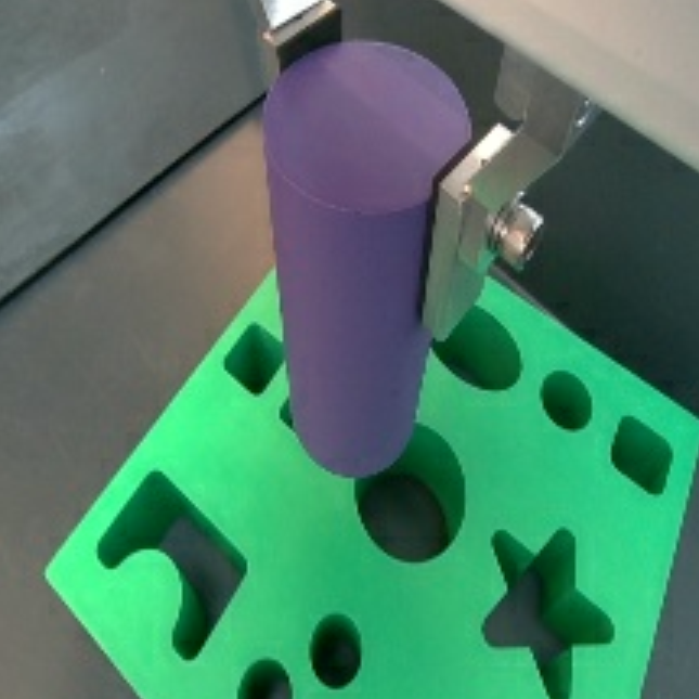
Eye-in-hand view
> What's the distance from my viewpoint to the spot at <427, 668>? Answer in cm. Round it.
21
> How much more distant from the viewpoint is the spot at <404, 154> than the spot at <593, 11>? Answer in cm. Round it.
5
> how far away is the spot at <329, 164> from the camera in this shot
Answer in cm. Round it.
11
